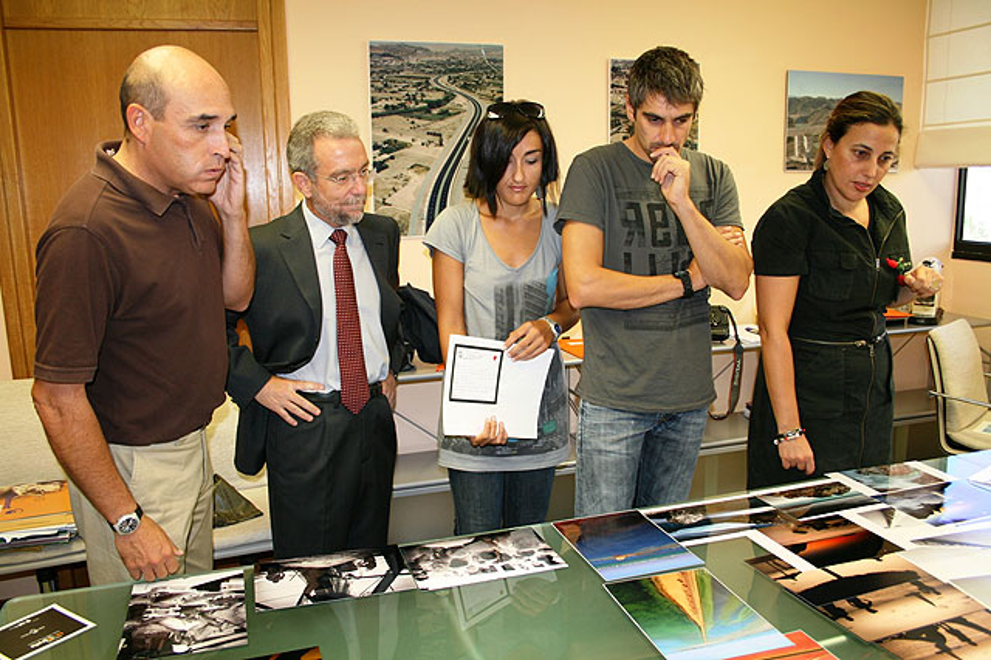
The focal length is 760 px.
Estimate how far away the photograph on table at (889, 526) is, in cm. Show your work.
Edges: (844, 513), (935, 530)
Physical size ≈ 18.6 cm
Apparent size = √((935 − 844)² + (530 − 513)²) = 93 px
Distance from the camera = focal length × physical size / apparent size = 760 × 18.6 / 93 = 152.0 cm
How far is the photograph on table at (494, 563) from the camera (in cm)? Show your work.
Edges: (407, 570), (552, 547)
Physical size ≈ 27.4 cm
Apparent size = √((552 − 407)² + (570 − 547)²) = 147 px
Distance from the camera = focal length × physical size / apparent size = 760 × 27.4 / 147 = 141.7 cm
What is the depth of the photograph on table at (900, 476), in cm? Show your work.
Edges: (841, 480), (935, 469)
Physical size ≈ 22.4 cm
Apparent size = √((935 − 841)² + (480 − 469)²) = 95 px
Distance from the camera = focal length × physical size / apparent size = 760 × 22.4 / 95 = 179.2 cm
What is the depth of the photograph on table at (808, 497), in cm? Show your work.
Edges: (757, 495), (873, 501)
Physical size ≈ 25.6 cm
Apparent size = √((873 − 757)² + (501 − 495)²) = 116 px
Distance from the camera = focal length × physical size / apparent size = 760 × 25.6 / 116 = 167.7 cm
